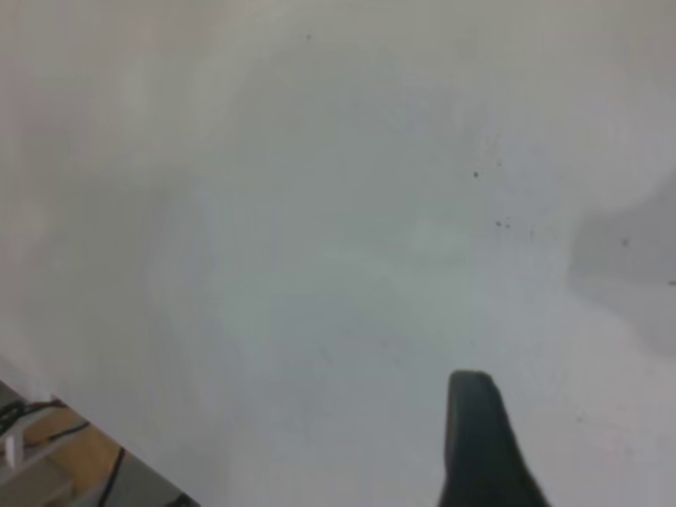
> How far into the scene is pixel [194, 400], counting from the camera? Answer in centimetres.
29.5 cm.
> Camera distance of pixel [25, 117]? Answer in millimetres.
289 mm.
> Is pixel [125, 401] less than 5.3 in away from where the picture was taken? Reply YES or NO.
NO.
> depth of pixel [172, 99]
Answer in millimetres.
241 mm.
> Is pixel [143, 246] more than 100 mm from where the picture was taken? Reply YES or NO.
YES.
